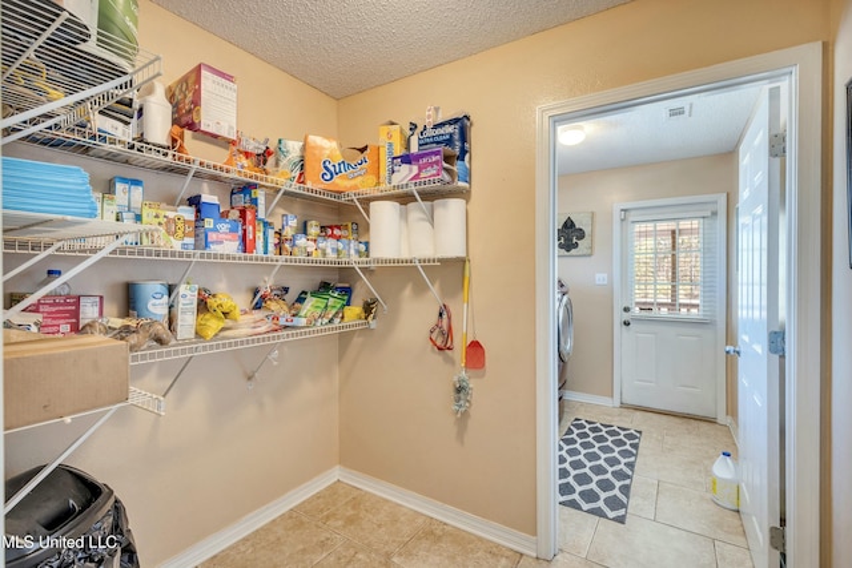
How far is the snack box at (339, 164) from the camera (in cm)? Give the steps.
Edge pixels: (303, 160), (379, 172)
Real size ≈ 39.5 cm
Apparent size = √((379 - 303)² + (172 - 160)²) = 77 px
Focal length ≈ 390 px
Depth = focal length × real size / apparent size = 390 × 39.5 / 77 = 200.1 cm
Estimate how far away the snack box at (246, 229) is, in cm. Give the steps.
Edge pixels: (241, 206), (249, 254)
Real size ≈ 21.3 cm
Apparent size = √((249 - 241)² + (254 - 206)²) = 49 px
Depth = focal length × real size / apparent size = 390 × 21.3 / 49 = 169.5 cm
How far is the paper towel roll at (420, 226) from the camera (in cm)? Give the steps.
Edge pixels: (419, 202), (421, 258)
Real size ≈ 28.2 cm
Apparent size = √((421 - 419)² + (258 - 202)²) = 56 px
Depth = focal length × real size / apparent size = 390 × 28.2 / 56 = 196.4 cm
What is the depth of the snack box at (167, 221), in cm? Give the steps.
Edge pixels: (141, 223), (195, 223)
Real size ≈ 19.8 cm
Apparent size = 195 - 141 = 54 px
Depth = focal length × real size / apparent size = 390 × 19.8 / 54 = 143.0 cm
